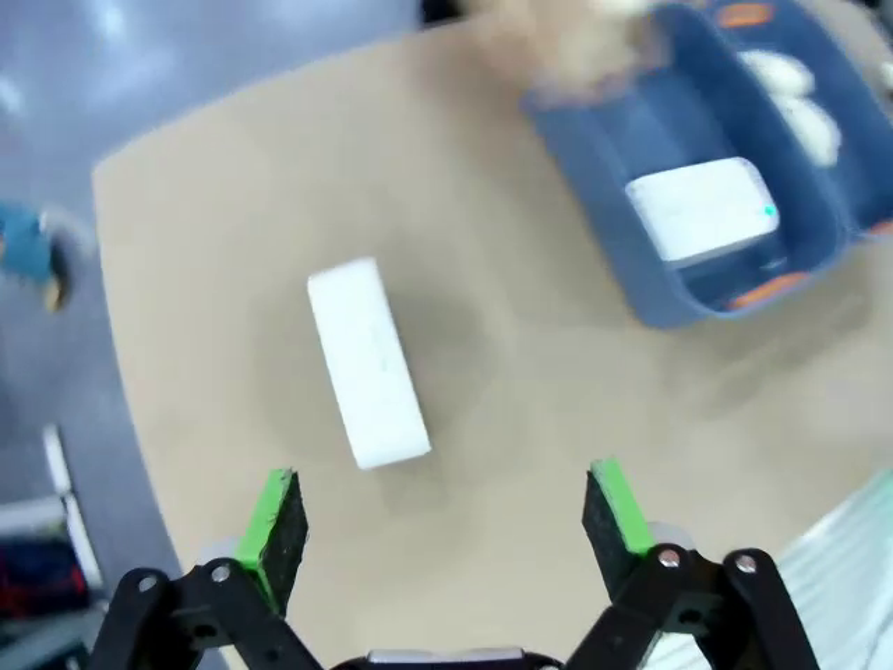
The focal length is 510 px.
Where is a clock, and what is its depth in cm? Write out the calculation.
Position in the image: (366, 363)
Edge pixels: (337, 267), (395, 462)
Apparent size = sqrt((395 - 337)**2 + (462 - 267)**2) = 203 px
True size ~ 13.0 cm
Distance = focal length * true size / apparent size = 510 * 13.0 / 203 = 32.7 cm
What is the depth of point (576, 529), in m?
0.366
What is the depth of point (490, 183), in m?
0.411
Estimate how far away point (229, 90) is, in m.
1.374
